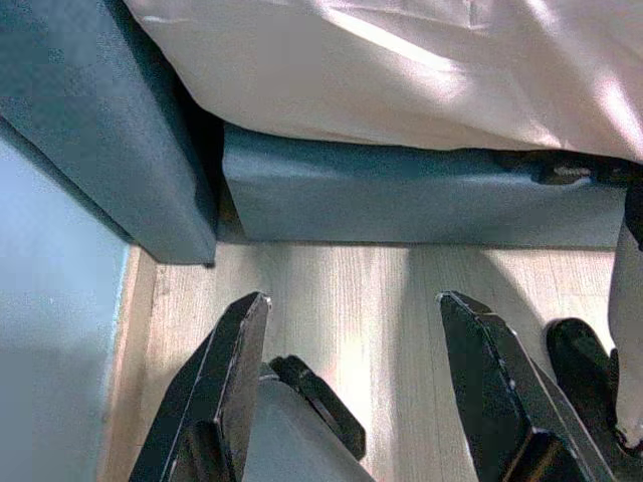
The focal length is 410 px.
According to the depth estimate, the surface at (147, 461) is 6.2 centimetres from the camera.
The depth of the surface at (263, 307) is 10.5 centimetres.
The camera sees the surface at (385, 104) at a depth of 30.0 centimetres.
